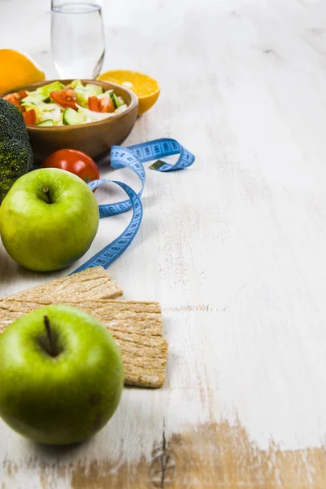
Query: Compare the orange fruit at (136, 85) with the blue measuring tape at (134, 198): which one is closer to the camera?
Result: The blue measuring tape is nearer.
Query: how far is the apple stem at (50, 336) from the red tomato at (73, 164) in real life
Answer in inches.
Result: About 11.6in, straight-line.
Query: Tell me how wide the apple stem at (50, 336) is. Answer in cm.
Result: Around 0.3cm across.
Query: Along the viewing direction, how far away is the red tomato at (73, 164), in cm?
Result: The depth is 84.1cm.
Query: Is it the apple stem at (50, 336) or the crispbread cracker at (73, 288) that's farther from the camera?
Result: The crispbread cracker, I'd say.
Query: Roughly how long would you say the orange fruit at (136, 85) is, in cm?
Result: Maybe 6.1cm.
